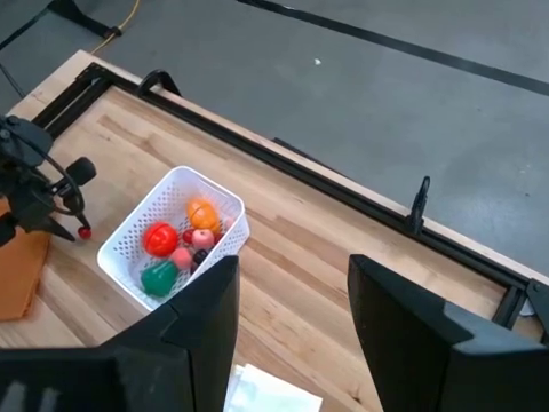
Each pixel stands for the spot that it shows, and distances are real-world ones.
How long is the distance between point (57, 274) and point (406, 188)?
135.0 cm

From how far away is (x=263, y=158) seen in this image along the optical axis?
0.66 metres

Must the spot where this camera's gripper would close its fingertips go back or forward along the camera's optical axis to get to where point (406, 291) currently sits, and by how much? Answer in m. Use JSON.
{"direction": "back", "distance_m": 0.029}

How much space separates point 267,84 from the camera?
1.99m

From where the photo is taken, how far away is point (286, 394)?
472 millimetres

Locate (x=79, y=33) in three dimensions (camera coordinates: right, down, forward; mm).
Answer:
(-1328, -1171, 2471)

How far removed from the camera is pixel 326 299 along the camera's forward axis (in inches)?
20.92

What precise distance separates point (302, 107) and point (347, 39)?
1.739 feet

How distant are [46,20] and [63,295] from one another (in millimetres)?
2838

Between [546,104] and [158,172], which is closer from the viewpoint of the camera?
[158,172]

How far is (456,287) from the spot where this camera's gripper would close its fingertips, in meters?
0.48

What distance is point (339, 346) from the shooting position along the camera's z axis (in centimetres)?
49.9

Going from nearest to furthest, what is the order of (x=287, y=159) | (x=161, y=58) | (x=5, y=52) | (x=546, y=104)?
(x=287, y=159), (x=546, y=104), (x=161, y=58), (x=5, y=52)

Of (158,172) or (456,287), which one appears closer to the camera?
(456,287)

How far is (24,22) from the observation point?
2.65 m

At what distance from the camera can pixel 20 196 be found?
53.8 centimetres

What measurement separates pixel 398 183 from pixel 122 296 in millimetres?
1296

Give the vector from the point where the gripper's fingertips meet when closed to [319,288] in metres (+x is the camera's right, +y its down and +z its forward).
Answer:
(0.058, 0.101, 0.430)

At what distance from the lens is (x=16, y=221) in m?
0.57

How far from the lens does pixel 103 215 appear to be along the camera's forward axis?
65.8cm

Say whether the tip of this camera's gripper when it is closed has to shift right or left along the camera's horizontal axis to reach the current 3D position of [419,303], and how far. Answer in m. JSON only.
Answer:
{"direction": "right", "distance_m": 0.021}

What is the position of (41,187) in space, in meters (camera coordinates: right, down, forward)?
(-0.352, -0.029, 0.547)

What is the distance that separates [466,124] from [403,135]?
0.28 metres

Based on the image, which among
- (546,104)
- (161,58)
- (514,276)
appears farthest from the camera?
(161,58)

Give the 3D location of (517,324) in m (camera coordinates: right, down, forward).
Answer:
(0.304, 0.148, 0.470)

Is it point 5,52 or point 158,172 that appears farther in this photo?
point 5,52

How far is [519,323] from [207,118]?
597 mm
